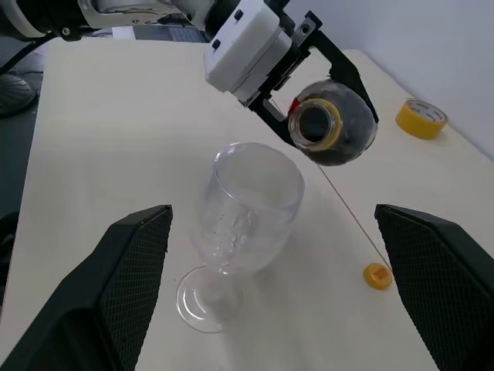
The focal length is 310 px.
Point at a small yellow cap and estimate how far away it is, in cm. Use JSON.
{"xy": [377, 276], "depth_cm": 34.1}
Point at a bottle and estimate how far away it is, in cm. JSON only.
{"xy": [333, 128], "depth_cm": 16.8}
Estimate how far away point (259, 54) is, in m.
0.171
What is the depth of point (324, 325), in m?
0.302
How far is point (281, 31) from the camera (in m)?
0.170
